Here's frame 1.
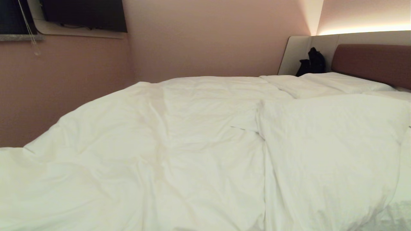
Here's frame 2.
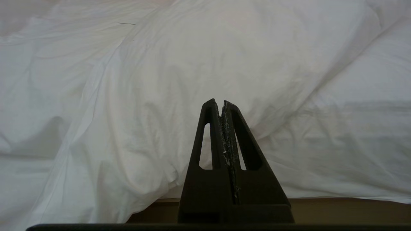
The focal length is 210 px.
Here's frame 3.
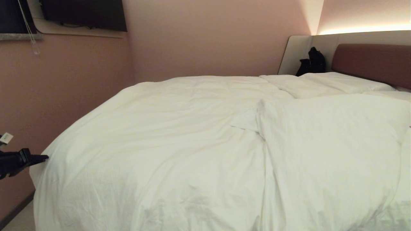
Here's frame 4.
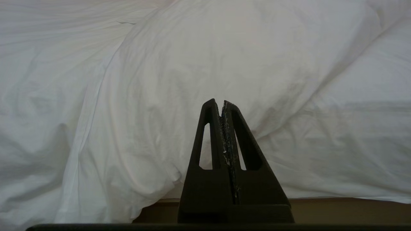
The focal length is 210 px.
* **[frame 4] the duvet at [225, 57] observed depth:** 0.31 m
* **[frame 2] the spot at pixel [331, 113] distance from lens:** 0.34 m
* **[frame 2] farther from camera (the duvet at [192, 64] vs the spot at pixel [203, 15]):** the spot at pixel [203, 15]
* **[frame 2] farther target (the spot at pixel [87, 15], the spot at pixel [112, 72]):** the spot at pixel [87, 15]
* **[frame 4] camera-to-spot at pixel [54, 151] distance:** 0.31 m
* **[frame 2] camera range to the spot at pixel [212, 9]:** 0.38 m
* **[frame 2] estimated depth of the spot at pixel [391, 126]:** 0.34 m
